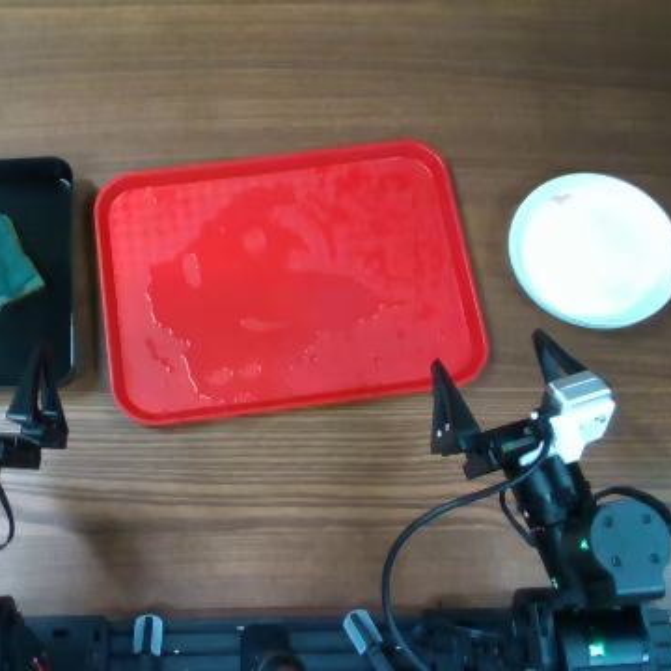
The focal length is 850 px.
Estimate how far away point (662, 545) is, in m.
0.58
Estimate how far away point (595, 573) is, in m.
0.61
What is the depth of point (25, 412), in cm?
63.9
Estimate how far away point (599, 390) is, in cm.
69.4
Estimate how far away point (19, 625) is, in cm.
70.1
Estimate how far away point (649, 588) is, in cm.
57.5
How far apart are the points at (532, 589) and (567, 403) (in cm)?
16.0
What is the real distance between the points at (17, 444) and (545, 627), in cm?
43.3
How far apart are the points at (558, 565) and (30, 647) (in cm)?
44.2
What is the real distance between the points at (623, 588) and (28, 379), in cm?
45.2
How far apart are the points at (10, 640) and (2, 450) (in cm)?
17.3
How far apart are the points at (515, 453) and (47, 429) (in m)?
0.37
